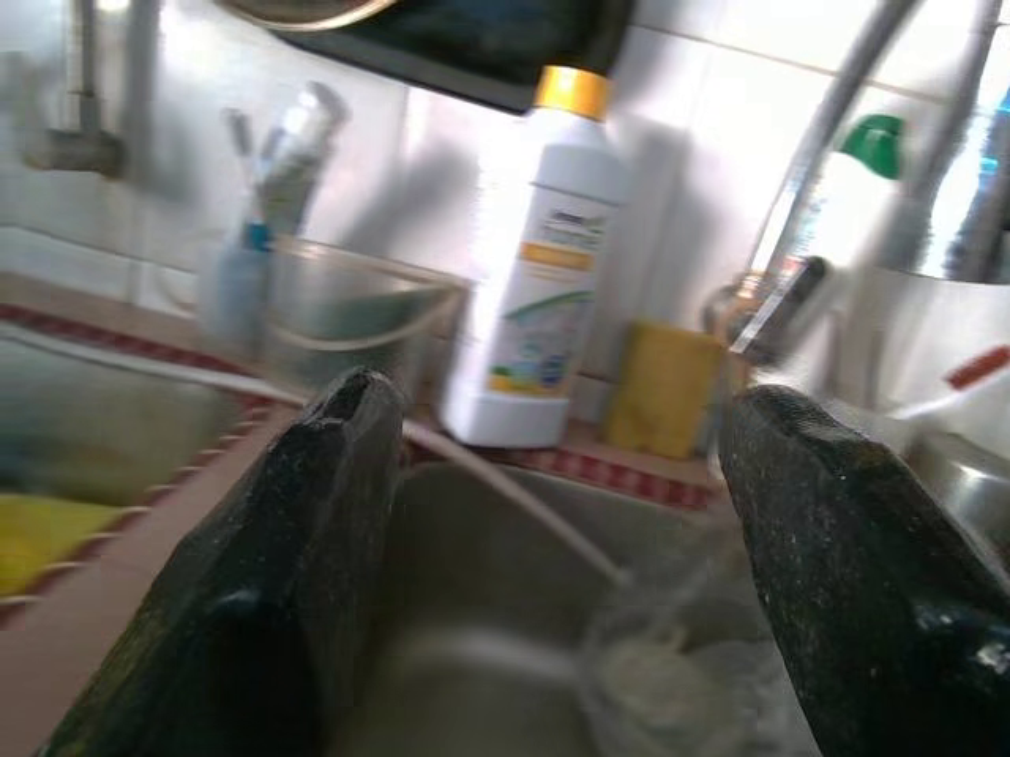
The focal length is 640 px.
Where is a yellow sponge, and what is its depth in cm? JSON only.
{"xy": [671, 363], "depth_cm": 44.0}
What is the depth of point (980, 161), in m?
0.239
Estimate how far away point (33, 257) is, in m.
0.500
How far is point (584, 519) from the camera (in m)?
0.411
